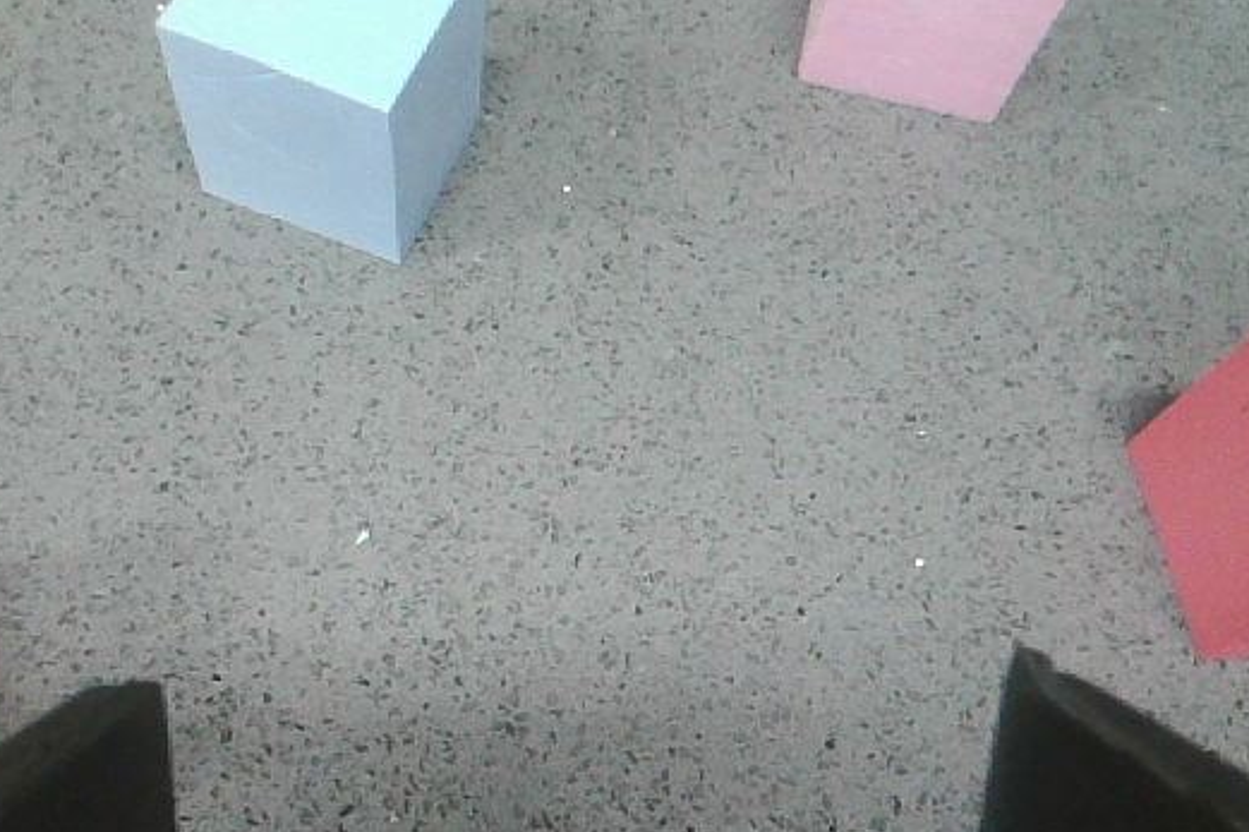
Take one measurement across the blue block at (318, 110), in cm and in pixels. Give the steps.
Real size: about 8.3 cm
Edges: (178, 110), (478, 110)
Size in pixels = 478 - 178 = 300 px
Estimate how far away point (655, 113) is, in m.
0.358
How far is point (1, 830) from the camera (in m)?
0.075
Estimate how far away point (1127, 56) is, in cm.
38.7
